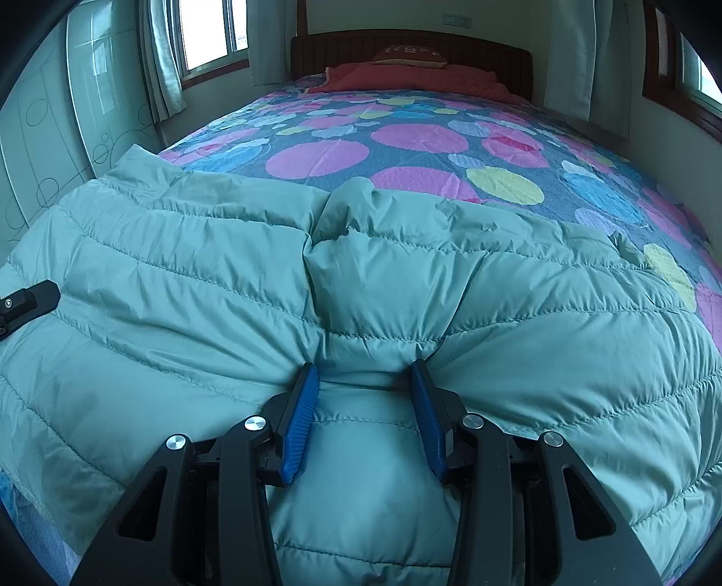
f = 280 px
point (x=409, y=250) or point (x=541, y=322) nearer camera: point (x=541, y=322)
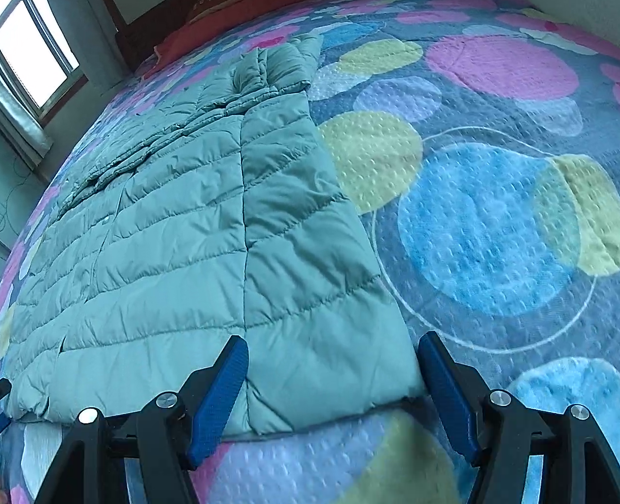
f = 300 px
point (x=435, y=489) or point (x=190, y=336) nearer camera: point (x=435, y=489)
